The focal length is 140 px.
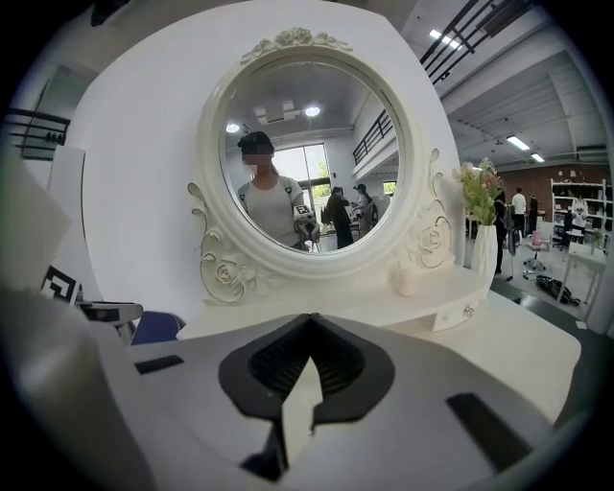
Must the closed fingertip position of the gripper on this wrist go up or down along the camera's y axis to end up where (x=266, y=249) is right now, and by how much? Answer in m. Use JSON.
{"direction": "up", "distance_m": 0.043}

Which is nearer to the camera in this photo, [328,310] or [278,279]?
[328,310]

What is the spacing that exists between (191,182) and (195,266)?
0.227m

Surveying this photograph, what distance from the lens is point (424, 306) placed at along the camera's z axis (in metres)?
0.211

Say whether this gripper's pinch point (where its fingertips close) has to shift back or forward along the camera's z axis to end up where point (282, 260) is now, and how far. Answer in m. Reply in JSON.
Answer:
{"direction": "forward", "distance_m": 0.183}

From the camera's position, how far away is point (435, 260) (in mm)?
300

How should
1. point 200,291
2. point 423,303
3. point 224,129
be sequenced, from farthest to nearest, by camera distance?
point 200,291 → point 224,129 → point 423,303

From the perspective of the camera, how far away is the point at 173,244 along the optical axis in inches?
13.15

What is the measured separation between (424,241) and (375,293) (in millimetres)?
173

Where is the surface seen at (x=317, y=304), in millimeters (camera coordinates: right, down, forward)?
(19, 133, 307)

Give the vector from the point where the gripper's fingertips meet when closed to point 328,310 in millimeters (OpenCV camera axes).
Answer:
(47, 79, 169)

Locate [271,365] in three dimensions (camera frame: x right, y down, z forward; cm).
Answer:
(-2.0, 6.5, 6.3)

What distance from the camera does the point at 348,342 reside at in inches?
2.59

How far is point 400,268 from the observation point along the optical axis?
1.019 feet

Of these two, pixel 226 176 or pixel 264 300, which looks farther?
pixel 264 300

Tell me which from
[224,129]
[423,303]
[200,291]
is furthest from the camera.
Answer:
[200,291]

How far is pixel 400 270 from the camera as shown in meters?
0.311

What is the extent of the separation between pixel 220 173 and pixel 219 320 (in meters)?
0.329

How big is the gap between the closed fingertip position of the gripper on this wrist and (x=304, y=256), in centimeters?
19.2

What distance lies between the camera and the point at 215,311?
315 millimetres

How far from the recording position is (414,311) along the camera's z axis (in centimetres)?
20.8

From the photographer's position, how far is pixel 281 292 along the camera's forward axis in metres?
0.319

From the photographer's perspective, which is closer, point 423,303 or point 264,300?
point 423,303

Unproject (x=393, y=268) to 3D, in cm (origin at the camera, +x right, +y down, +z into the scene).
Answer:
(20.1, 5.8, 31.2)

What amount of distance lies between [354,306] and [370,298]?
0.140ft

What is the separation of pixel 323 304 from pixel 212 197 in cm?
33.3

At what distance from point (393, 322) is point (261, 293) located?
278mm
